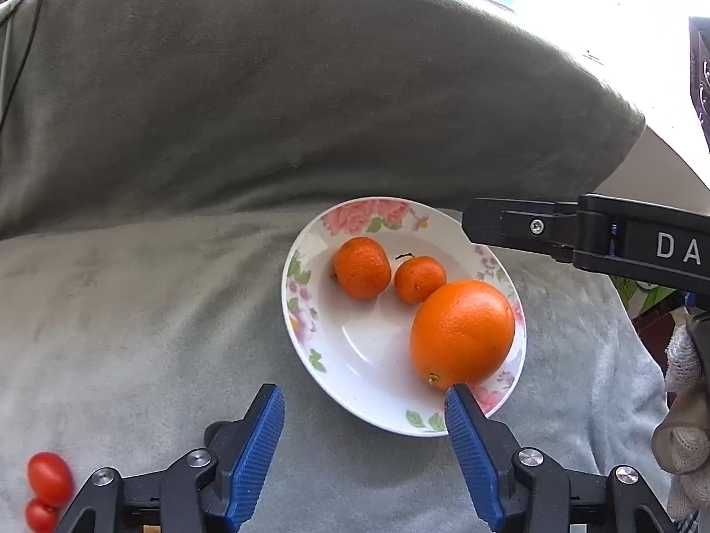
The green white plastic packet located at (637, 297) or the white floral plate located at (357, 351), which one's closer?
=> It looks like the white floral plate is nearer.
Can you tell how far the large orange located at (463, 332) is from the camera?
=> 0.185 m, roughly.
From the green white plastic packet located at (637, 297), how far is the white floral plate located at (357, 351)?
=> About 0.697 m.
